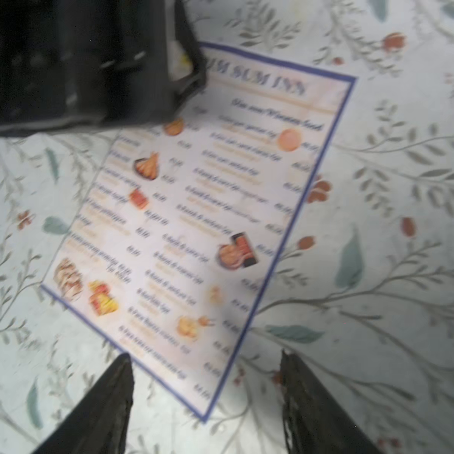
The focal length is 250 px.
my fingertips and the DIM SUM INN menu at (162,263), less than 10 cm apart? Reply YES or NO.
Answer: YES
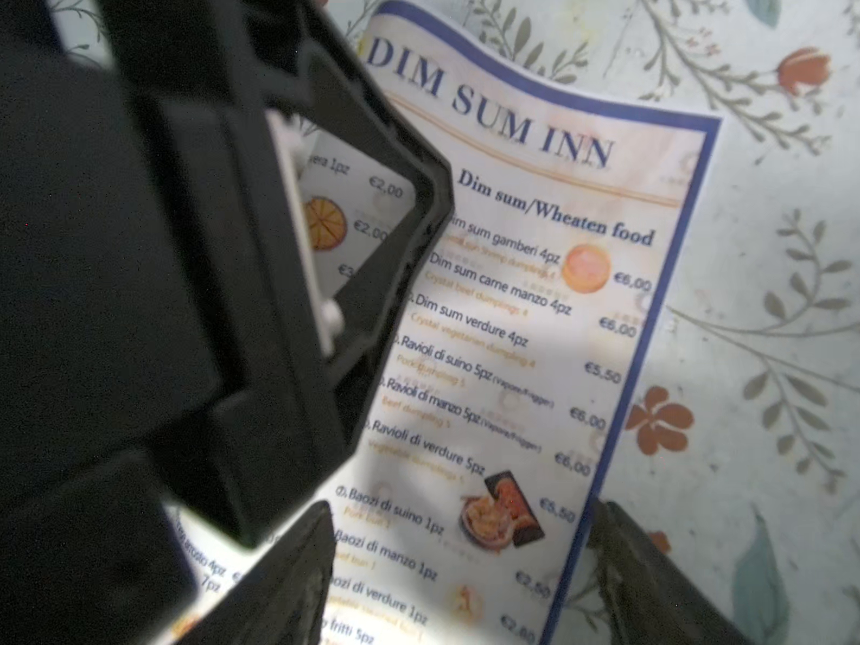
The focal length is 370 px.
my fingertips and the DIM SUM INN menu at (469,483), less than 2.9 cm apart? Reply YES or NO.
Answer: YES
